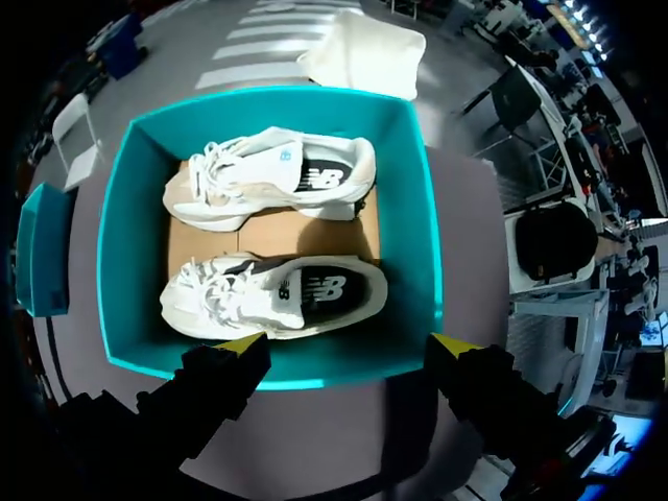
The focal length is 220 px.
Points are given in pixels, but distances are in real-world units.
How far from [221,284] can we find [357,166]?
0.184 m

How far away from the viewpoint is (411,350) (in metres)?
0.219

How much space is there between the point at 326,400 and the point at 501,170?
81.80 inches

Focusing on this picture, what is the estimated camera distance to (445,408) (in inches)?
13.16

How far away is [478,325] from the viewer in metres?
0.364

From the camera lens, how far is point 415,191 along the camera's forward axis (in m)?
0.223

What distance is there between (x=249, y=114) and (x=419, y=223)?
0.242m

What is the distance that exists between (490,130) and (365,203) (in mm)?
2083

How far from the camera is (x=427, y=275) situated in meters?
0.208

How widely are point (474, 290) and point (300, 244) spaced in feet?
1.065

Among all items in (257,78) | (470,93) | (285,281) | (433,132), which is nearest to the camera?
(285,281)

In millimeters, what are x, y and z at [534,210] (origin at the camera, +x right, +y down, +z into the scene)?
(955, -238, 810)

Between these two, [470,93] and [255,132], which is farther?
[470,93]

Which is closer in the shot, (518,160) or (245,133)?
(245,133)

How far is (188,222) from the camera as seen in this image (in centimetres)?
24.1

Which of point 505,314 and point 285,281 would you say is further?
point 505,314

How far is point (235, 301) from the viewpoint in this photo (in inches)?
7.61

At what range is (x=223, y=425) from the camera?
24.7cm

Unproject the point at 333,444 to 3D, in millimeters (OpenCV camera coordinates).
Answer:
(-27, 332, 284)

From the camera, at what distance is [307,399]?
0.287 m

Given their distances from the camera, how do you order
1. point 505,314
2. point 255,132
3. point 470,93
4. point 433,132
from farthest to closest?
point 470,93, point 433,132, point 505,314, point 255,132

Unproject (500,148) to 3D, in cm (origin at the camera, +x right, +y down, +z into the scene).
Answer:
(143.1, -101.8, 152.6)

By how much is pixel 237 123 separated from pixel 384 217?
245mm
